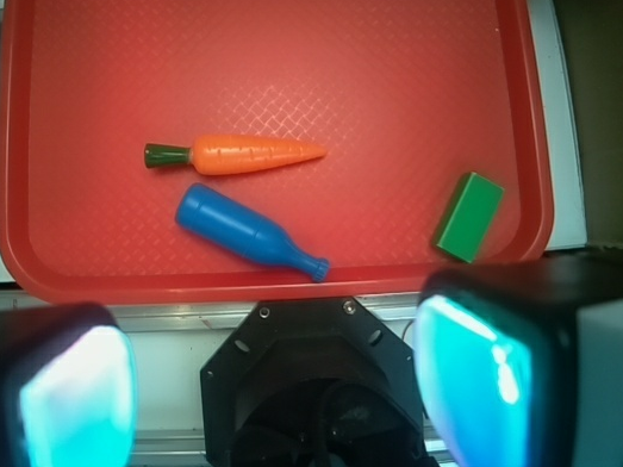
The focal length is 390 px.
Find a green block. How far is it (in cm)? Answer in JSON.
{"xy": [468, 217], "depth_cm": 28.8}
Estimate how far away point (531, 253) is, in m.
0.285
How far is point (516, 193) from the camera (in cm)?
30.3
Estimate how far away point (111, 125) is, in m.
0.307
